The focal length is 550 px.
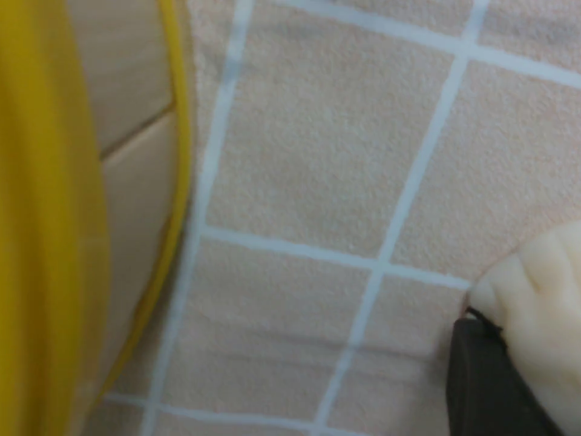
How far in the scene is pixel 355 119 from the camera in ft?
0.360

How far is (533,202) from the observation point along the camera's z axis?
0.116 meters

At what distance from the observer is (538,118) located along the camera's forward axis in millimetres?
110

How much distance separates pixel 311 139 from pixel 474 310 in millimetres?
51

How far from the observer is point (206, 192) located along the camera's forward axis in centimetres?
11.5

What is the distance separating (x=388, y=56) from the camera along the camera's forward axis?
10.5 cm

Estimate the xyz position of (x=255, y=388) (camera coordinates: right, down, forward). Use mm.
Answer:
(-8, 41, 132)

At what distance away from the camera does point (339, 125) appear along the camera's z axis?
0.110 meters

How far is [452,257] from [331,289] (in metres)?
0.028

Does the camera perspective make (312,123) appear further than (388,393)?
No

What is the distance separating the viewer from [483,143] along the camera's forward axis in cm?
11.1

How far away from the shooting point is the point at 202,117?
10.9 centimetres

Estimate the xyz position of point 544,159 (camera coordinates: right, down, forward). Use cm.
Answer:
(5.4, -1.2, 11.3)

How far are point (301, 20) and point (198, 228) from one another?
0.047m

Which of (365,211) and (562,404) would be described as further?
(365,211)

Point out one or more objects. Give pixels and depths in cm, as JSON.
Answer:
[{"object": "white dumpling", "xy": [572, 285], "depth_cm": 9.9}]

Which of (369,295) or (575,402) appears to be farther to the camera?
(369,295)
